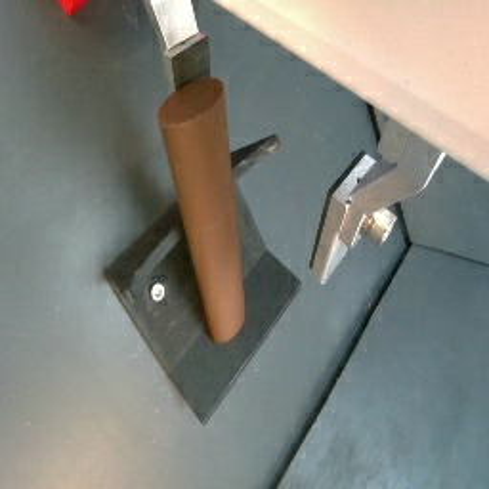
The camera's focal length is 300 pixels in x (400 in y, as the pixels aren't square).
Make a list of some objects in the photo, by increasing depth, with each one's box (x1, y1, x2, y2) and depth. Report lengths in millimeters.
- brown cylinder: [159, 78, 244, 342], 125 mm
- black plastic stand: [105, 136, 300, 424], 223 mm

